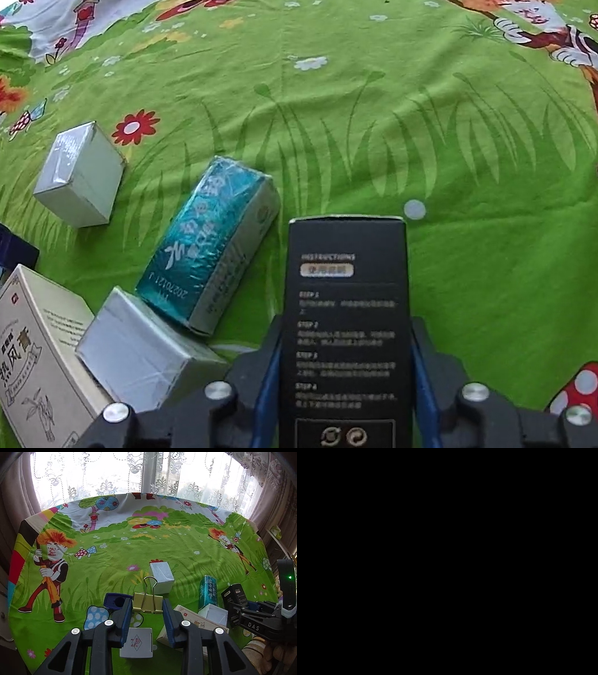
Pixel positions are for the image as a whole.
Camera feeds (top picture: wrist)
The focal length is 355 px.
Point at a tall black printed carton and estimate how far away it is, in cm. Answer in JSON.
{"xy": [345, 352], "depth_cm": 9.7}
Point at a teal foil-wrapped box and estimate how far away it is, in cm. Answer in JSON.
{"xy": [211, 248], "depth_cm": 12.8}
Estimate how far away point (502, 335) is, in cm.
13.3
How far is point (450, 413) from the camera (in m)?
0.073
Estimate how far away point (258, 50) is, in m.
0.222
